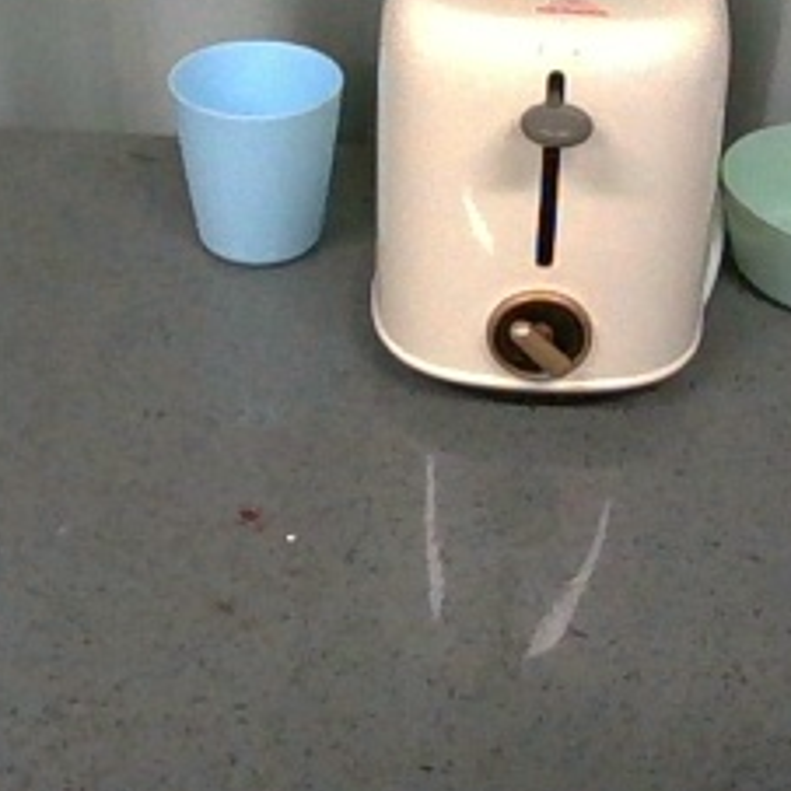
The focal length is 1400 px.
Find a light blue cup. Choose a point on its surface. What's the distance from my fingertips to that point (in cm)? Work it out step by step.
Where the fingertips would meet: pixel (551, 542), depth ≈ 10.2 cm
Light blue cup: pixel (257, 148), depth ≈ 60.7 cm
Ahead = object depth − fingertip depth = 60.7 − 10.2 = 50.5 cm
Right of the fingertips ≈ -8.3 cm
Down from the fingertips ≈ -6.5 cm
Total distance = √(ahead² + right² + down²) = √(50.5² + (-8.3)² + (-6.5)²) = 51.6 cm
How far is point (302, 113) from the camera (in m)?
0.602
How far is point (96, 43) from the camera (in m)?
0.754
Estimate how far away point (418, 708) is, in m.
0.432
